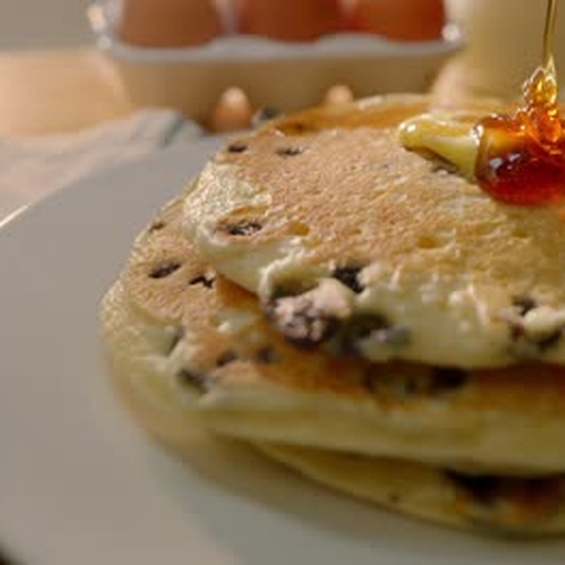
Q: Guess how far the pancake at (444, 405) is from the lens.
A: Estimated at 253 mm.
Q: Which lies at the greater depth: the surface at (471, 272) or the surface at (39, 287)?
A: The surface at (39, 287), it's more distant.
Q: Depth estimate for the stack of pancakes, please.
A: Approximately 256 mm.
